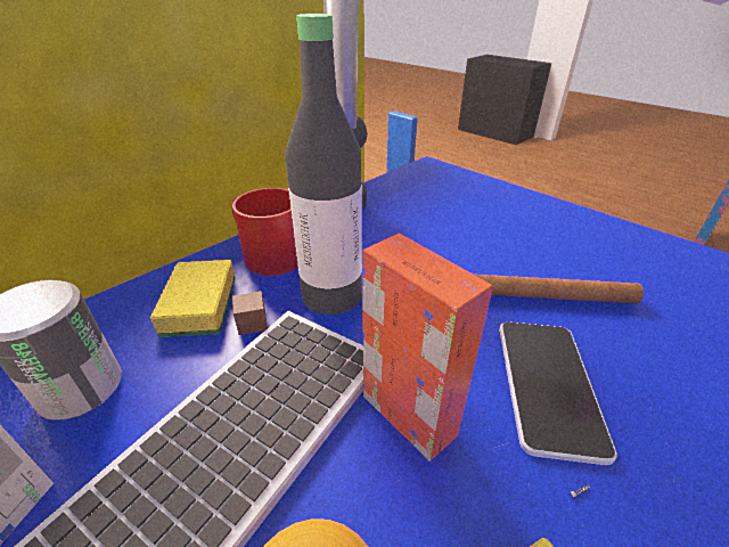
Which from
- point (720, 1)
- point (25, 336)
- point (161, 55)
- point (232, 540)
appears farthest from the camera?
point (161, 55)

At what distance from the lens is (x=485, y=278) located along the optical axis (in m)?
0.504

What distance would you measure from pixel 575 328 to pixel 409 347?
0.272 metres

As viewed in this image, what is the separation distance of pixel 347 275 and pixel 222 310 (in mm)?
153

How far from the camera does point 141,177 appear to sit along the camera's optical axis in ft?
2.289

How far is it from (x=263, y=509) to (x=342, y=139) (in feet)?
1.028

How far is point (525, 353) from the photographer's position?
0.428 m

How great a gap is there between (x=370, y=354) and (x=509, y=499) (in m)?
0.154

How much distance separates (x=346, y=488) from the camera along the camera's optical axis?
32.5cm

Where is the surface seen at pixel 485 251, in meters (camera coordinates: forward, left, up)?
(0.599, -0.178, 0.033)

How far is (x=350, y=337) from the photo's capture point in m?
0.458

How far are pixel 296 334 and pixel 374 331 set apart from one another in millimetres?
143

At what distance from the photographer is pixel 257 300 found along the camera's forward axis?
460 mm

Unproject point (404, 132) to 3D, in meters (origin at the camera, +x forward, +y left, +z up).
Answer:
(1.644, -0.163, 0.566)

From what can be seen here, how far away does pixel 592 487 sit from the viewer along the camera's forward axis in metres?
0.325

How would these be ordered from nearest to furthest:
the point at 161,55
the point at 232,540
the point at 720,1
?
1. the point at 232,540
2. the point at 720,1
3. the point at 161,55

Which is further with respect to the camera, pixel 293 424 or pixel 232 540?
pixel 293 424

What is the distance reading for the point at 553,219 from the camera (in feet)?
2.218

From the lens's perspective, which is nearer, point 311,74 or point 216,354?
point 311,74

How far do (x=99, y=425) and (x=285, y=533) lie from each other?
0.768ft

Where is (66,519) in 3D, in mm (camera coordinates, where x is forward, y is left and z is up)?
(291, 212, -175)

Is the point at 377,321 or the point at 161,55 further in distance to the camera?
the point at 161,55

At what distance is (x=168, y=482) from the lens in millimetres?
312
